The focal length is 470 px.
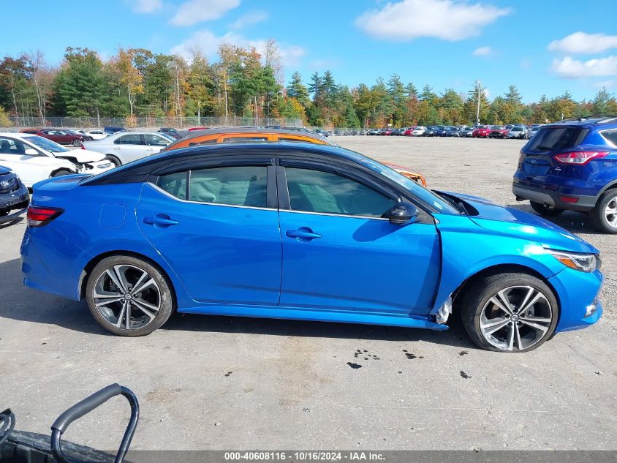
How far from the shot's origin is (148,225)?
3766 millimetres

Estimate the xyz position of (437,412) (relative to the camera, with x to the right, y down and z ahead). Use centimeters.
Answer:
(82, 116, 299)

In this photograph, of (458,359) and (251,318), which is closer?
(458,359)

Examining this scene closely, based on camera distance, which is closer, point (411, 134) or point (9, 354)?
point (9, 354)

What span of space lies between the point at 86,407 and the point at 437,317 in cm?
281

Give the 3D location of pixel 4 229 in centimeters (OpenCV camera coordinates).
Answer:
(-522, -4, 803)

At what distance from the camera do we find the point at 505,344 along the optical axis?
3769 millimetres

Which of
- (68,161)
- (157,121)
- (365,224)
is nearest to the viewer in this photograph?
(365,224)

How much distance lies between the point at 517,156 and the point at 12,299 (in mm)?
26209

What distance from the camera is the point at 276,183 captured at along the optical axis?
380 centimetres

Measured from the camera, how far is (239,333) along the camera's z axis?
13.4ft

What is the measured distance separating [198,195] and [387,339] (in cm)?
199

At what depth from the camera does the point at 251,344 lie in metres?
3.86

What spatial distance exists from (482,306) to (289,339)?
62.6 inches

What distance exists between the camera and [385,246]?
358 centimetres

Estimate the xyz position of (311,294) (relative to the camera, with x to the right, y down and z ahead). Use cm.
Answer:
(3, 50, 373)

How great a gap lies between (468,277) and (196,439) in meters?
2.28

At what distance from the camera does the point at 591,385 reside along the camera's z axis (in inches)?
132

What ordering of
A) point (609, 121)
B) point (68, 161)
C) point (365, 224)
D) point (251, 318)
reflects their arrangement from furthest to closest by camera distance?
point (68, 161) → point (609, 121) → point (251, 318) → point (365, 224)

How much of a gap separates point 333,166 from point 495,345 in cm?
194

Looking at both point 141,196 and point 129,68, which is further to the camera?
point 129,68

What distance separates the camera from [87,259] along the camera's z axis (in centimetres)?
385

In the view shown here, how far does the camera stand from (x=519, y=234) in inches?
143
